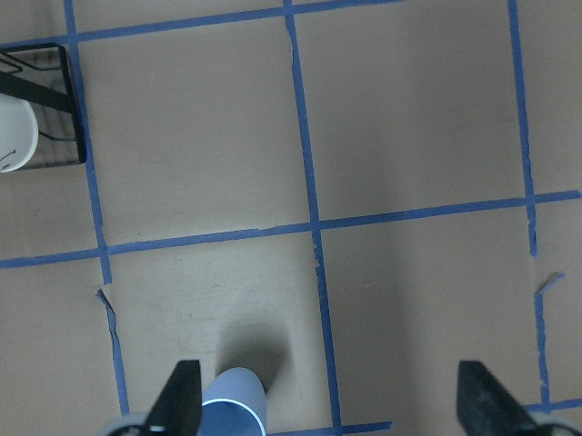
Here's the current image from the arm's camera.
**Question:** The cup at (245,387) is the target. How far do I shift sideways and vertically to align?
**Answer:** 2.5in left and 5.6in down

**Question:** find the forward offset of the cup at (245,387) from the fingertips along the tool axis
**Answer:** around 9.9in

